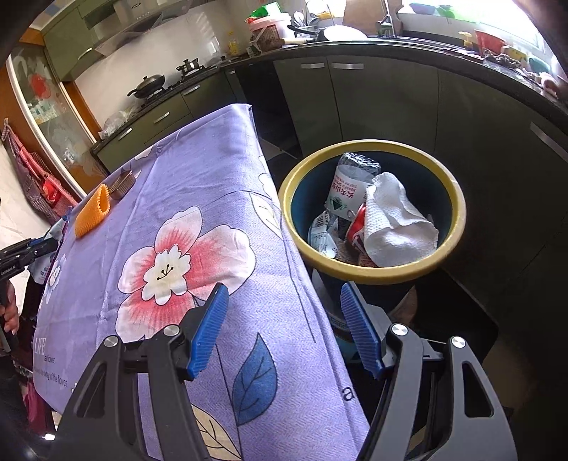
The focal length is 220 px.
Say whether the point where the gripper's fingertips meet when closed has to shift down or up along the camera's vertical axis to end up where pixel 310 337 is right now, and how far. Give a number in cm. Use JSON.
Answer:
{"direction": "down", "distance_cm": 3.4}

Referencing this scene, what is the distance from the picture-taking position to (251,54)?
59.33 inches

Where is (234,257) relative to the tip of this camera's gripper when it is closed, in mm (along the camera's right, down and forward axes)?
(-39, -18, 42)

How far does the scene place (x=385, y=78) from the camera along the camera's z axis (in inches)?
16.99

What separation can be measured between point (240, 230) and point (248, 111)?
0.329 m

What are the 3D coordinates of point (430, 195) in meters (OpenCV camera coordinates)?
(0.206, -0.053, 0.251)

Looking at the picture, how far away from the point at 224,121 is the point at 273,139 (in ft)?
4.129

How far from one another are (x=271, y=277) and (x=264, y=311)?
0.097 ft

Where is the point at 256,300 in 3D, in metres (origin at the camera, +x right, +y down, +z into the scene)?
(-0.017, 0.045, 0.145)

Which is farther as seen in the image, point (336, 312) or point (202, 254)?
point (336, 312)

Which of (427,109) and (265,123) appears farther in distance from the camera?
(265,123)

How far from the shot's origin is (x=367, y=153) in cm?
30.2

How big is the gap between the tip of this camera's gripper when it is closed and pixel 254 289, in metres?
0.029

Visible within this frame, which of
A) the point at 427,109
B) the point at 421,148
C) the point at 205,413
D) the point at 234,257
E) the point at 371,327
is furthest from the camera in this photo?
the point at 421,148

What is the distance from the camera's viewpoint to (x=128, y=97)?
1.432 metres

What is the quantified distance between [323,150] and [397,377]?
0.312 metres

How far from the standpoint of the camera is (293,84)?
2.705ft

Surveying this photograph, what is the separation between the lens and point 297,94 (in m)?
0.859

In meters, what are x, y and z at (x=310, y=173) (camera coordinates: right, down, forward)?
(0.042, -0.088, 0.308)

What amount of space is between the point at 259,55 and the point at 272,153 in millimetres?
777

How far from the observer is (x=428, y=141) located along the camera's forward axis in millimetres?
451

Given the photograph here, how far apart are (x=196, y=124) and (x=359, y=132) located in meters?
0.564

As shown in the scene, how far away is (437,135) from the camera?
41.2 cm

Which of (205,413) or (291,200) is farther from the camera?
(291,200)

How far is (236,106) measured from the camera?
1.281 feet

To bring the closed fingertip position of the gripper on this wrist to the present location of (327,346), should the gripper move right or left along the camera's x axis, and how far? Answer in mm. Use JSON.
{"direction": "right", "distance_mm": 30}

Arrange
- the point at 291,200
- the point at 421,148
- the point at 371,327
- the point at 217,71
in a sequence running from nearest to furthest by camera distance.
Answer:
1. the point at 371,327
2. the point at 291,200
3. the point at 421,148
4. the point at 217,71
